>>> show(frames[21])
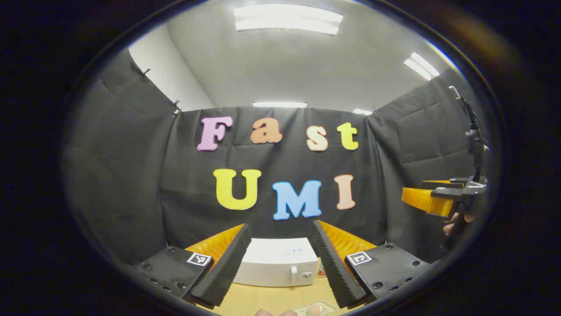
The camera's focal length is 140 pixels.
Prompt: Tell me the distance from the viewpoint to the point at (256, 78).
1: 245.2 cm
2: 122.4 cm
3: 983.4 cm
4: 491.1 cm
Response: 1: 245.2 cm

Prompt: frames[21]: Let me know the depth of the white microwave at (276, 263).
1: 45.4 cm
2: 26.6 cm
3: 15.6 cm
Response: 1: 45.4 cm

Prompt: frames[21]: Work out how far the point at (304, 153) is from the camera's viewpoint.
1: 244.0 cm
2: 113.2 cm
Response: 2: 113.2 cm

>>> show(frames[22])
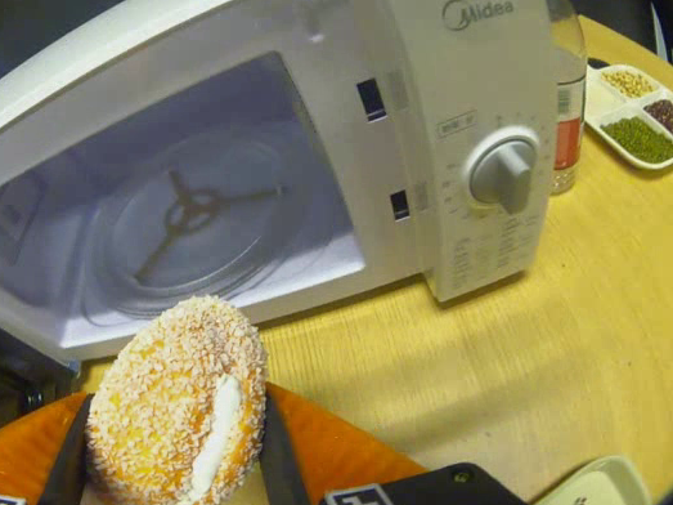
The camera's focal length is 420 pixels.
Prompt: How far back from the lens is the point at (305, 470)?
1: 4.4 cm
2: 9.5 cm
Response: 2: 9.5 cm

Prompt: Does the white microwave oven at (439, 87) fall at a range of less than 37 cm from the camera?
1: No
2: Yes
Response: 2: Yes

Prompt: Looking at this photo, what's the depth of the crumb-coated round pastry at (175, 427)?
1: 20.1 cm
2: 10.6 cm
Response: 2: 10.6 cm

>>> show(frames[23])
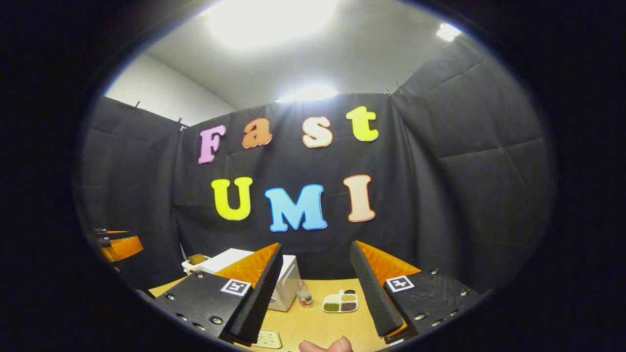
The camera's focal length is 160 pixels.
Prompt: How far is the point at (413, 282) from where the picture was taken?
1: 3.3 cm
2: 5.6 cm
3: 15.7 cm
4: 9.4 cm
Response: 2: 5.6 cm

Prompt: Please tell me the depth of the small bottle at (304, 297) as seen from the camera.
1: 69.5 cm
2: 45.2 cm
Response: 2: 45.2 cm

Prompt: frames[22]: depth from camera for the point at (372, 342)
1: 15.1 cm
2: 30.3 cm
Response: 2: 30.3 cm

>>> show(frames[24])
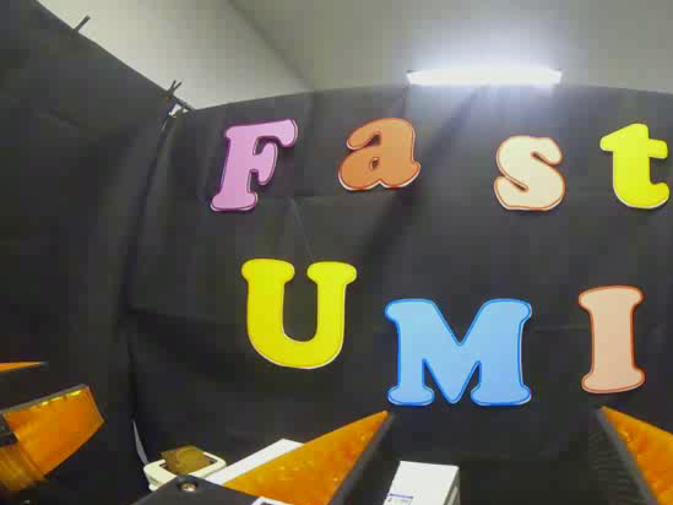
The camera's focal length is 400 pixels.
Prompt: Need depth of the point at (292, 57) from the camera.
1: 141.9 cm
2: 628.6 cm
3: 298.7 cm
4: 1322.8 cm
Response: 3: 298.7 cm

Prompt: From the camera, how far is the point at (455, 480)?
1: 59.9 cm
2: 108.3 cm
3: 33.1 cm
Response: 1: 59.9 cm

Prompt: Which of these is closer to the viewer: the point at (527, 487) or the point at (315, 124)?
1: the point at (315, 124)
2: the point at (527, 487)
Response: 2: the point at (527, 487)

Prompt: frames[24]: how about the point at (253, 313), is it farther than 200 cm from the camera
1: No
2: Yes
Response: 1: No

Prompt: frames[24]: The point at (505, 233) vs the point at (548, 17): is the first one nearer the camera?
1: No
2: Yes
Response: 2: Yes

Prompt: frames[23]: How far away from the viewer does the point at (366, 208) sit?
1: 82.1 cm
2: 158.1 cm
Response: 1: 82.1 cm

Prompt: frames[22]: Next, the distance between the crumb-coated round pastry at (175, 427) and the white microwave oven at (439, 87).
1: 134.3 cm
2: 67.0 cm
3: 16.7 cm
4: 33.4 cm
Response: 3: 16.7 cm

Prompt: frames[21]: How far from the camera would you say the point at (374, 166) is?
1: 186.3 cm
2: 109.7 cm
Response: 2: 109.7 cm

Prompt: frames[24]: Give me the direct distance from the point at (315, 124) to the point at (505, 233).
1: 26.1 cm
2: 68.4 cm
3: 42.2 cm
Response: 2: 68.4 cm

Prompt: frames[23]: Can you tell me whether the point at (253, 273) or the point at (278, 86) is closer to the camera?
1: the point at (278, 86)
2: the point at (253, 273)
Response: 2: the point at (253, 273)

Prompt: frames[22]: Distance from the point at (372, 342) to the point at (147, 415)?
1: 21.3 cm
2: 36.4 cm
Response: 1: 21.3 cm

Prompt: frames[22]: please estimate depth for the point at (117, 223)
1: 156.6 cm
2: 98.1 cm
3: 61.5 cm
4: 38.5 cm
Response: 4: 38.5 cm

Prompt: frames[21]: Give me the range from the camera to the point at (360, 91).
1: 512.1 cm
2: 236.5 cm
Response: 2: 236.5 cm

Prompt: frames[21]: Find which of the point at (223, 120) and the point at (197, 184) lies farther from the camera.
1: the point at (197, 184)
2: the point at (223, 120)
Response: 2: the point at (223, 120)

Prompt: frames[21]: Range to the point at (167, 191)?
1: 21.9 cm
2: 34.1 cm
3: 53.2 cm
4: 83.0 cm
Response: 4: 83.0 cm

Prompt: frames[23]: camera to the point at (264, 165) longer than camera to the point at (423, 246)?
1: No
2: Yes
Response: 2: Yes

